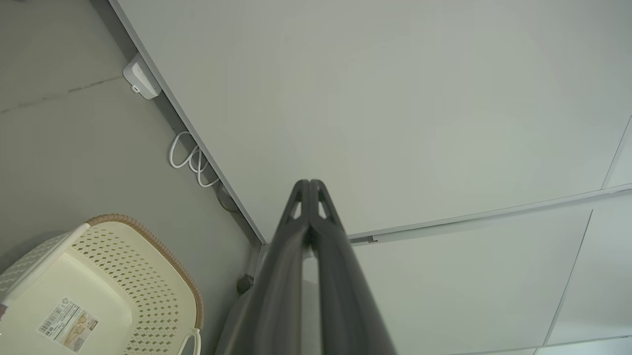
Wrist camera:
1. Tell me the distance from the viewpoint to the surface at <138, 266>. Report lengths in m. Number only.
0.435
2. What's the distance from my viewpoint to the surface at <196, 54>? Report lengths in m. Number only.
0.577
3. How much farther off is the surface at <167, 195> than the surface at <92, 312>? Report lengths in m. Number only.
0.242
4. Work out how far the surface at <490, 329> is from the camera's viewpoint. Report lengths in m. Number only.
1.229
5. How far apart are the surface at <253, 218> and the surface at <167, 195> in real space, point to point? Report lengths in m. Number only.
0.315
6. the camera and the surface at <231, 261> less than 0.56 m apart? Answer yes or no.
No
